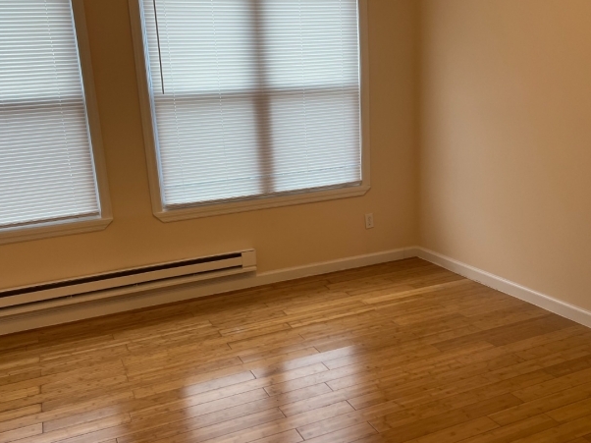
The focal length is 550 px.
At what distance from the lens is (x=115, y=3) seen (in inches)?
135

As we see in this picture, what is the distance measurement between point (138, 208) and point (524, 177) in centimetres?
252

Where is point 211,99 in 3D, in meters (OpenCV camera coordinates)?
(-0.58, -0.84, 3.79)

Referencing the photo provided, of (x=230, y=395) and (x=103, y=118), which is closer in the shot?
(x=230, y=395)

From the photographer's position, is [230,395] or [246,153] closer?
[230,395]

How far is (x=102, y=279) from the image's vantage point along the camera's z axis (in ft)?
12.0

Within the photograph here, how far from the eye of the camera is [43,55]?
3.36 m

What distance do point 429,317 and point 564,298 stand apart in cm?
81

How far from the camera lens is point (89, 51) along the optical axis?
3.43 meters

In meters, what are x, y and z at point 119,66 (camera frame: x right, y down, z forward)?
(-1.12, -0.99, 3.52)

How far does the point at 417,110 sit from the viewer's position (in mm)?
4427

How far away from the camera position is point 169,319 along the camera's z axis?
361 cm

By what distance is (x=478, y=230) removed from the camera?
3.95 metres

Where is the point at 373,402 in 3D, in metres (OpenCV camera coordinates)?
(0.36, 0.82, 2.51)

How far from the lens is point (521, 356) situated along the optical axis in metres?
2.86

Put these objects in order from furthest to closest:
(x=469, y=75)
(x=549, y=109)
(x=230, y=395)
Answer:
(x=469, y=75), (x=549, y=109), (x=230, y=395)

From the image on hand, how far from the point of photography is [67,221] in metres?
3.57

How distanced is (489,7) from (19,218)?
3.28 metres

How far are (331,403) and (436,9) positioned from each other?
2979mm

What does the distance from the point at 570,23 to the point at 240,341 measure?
2558 mm

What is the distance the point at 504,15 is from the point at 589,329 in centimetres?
196

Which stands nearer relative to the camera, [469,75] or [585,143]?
[585,143]

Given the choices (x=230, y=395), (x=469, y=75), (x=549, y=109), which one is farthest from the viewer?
(x=469, y=75)
